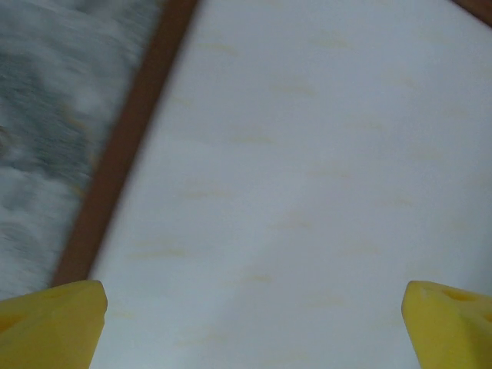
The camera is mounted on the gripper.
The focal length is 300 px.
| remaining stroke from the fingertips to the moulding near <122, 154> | 10 cm |
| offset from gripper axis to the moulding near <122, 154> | 8 cm left / 1 cm up |
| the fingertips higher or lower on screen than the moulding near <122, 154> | lower |
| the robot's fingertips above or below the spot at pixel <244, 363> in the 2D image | above |
